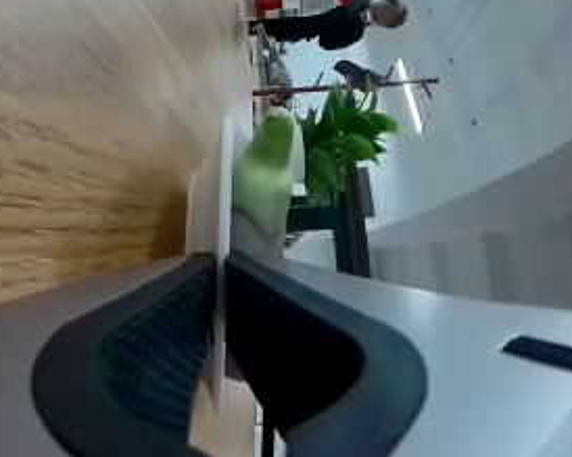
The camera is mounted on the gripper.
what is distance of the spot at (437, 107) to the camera 468.3 cm
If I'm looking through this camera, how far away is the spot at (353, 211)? 76.4 cm
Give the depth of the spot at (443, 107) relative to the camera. 449.6 cm
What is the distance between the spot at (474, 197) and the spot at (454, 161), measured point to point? 292.0 cm
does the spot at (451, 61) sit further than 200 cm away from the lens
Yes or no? Yes
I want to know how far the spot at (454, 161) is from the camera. 452.9 cm
